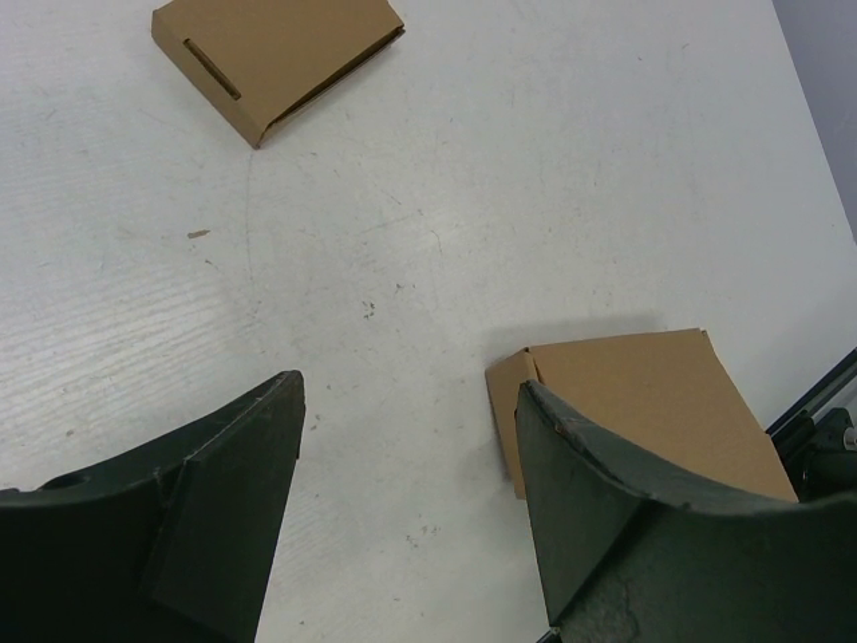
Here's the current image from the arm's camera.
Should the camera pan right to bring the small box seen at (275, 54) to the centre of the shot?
No.

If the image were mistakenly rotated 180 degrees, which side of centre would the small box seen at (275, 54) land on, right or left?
Right.

